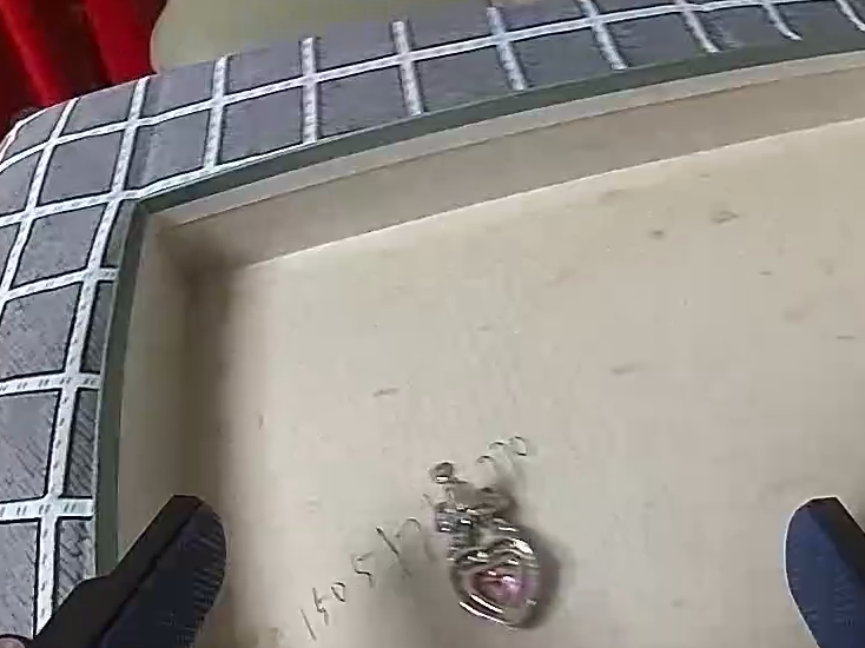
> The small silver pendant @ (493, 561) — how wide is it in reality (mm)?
I'd say 16 mm.
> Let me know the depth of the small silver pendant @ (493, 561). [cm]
Approximately 14.1 cm.
